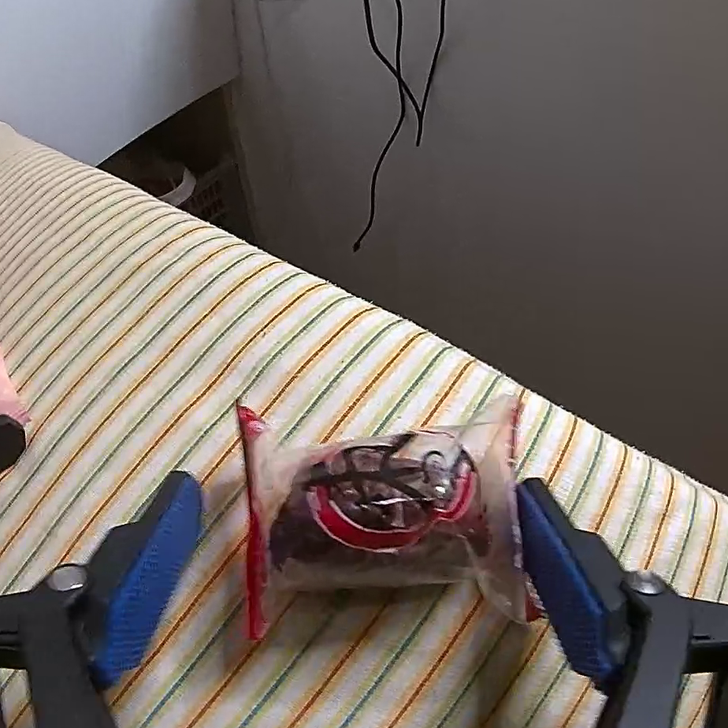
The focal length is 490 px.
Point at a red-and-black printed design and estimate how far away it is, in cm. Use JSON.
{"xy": [380, 511], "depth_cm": 8.7}
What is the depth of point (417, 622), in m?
0.103
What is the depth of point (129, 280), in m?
0.162
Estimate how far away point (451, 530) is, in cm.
8.8
